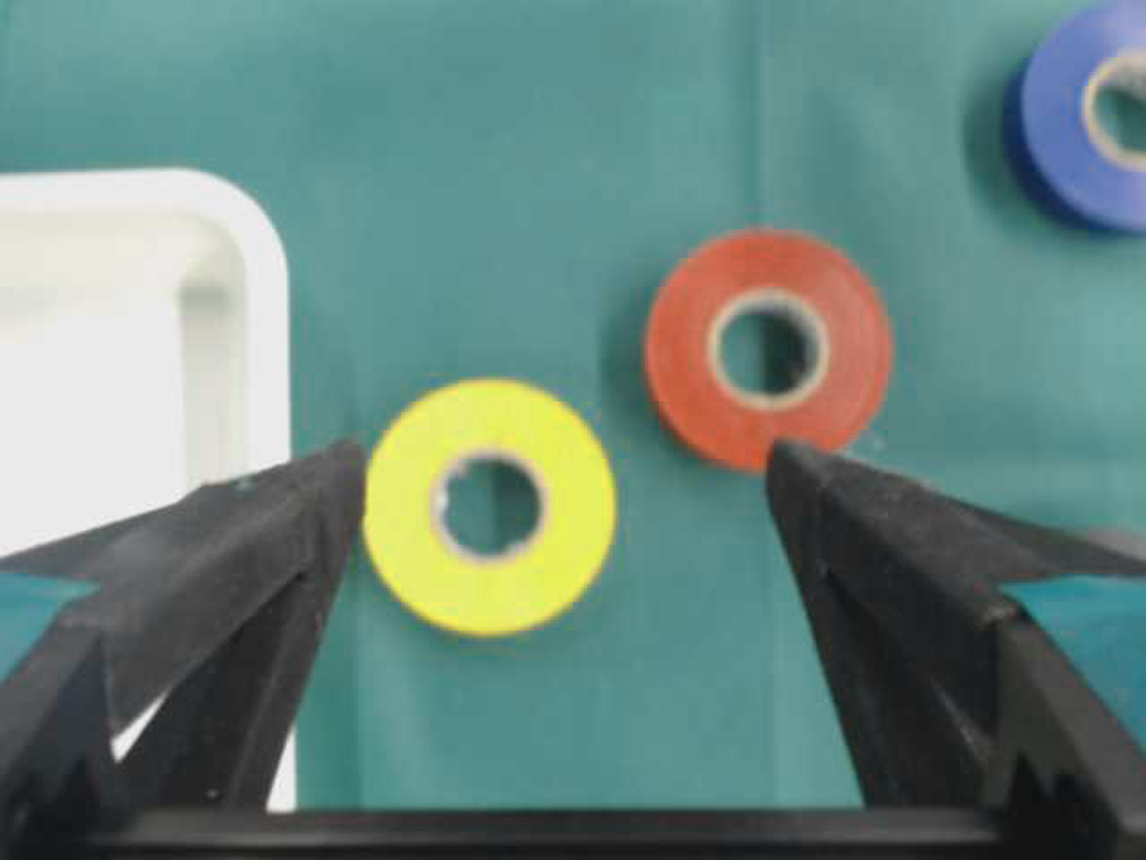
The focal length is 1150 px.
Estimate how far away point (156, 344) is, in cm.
37.4
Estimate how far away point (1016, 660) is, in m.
0.090
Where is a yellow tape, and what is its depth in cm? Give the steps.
Location: (478, 595)
Opposite edges: (489, 380), (489, 635)
Apparent size = 635 - 380 = 255 px
True size ≈ 7.8 cm
Distance from the camera = focal length * true size / apparent size = 1150 * 7.8 / 255 = 35.2 cm
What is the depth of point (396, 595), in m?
0.367
